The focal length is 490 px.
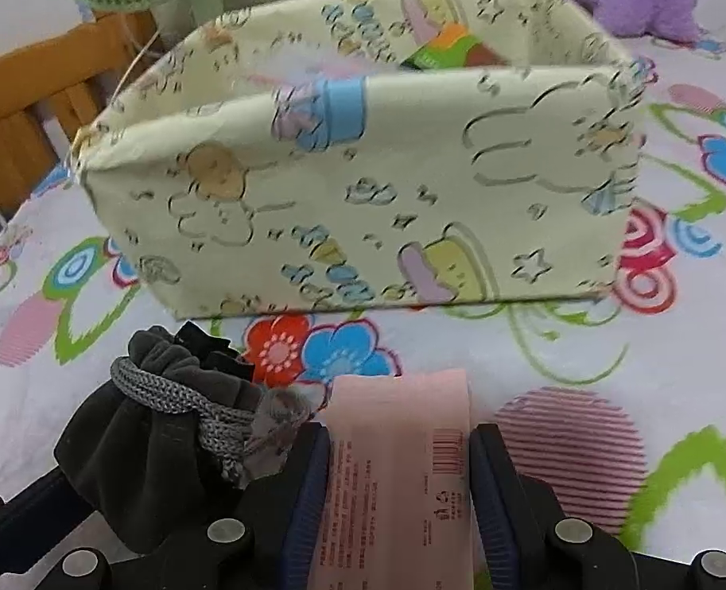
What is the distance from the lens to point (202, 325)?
216 millimetres

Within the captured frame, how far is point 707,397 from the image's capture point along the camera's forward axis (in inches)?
5.57

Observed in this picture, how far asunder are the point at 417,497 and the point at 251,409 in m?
0.048

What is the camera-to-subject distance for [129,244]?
17.5 cm

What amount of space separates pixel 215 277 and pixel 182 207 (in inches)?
1.38

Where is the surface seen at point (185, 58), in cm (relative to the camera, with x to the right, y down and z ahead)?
(-9.4, -12.3, 22.2)

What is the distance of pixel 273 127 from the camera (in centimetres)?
13.5

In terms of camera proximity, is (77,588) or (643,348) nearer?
(77,588)

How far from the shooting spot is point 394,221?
0.529 feet

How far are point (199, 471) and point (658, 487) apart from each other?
13.7 cm

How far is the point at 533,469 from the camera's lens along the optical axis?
0.142m

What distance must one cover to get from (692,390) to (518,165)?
10.2cm

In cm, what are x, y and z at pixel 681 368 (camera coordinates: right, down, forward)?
(11.7, 2.6, 15.2)

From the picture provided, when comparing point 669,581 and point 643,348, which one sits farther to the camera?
point 643,348

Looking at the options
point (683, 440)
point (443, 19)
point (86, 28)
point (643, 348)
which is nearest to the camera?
point (683, 440)

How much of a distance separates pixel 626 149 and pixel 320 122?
0.092 m

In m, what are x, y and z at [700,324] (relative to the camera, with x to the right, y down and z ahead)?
(0.135, 0.011, 0.162)

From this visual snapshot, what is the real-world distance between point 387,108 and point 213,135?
5.3 centimetres

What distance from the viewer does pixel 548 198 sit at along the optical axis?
148 mm

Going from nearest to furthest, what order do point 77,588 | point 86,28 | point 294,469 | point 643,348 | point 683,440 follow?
point 77,588 → point 294,469 → point 683,440 → point 643,348 → point 86,28

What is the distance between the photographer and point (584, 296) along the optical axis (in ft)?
0.603

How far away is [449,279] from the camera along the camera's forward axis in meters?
0.179
